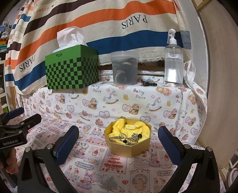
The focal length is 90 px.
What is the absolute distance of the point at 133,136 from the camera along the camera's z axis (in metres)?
0.217

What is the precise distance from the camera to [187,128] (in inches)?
10.38

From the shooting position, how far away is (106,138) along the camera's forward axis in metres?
0.219

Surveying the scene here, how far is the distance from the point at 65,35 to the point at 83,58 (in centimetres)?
17.0

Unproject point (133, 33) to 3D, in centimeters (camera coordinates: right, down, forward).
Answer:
(5.1, -23.0, 27.7)

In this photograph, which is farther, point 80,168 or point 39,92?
point 39,92

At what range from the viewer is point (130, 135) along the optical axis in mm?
233

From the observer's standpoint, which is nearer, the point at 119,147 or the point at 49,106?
the point at 119,147

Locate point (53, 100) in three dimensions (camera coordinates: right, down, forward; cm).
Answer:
(-27.2, 1.7, 31.6)

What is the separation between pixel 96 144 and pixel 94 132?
5.5 cm

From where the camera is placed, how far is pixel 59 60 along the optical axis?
9.50 inches

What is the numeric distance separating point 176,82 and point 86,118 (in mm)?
344

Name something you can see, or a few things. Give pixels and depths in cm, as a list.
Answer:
- cloudy plastic tub (124, 68): 26.8 cm
- green checked tissue box (72, 69): 24.6 cm
- spray bottle (173, 62): 26.0 cm
- gold box (128, 149): 17.2 cm
- printed cloth (92, 164): 15.6 cm

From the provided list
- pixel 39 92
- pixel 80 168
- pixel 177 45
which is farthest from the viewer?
pixel 39 92

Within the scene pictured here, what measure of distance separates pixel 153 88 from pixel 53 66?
330 mm

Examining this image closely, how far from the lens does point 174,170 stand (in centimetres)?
12.6

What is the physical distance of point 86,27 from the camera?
11.39 inches

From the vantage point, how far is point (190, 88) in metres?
0.230
